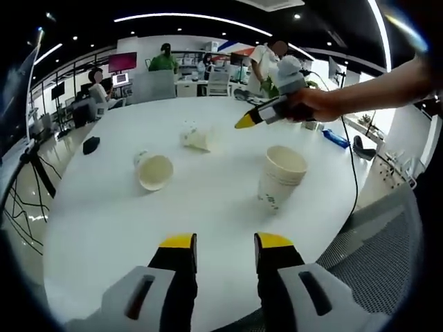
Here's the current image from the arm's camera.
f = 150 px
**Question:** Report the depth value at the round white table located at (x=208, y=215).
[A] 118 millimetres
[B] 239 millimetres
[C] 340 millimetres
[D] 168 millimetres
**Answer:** [B]

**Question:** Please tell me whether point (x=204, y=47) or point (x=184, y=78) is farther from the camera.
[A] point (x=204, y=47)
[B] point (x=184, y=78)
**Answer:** [A]

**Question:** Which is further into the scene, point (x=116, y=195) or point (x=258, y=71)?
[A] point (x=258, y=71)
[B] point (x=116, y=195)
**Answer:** [A]

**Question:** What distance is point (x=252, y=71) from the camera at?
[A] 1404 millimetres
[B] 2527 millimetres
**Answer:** [A]

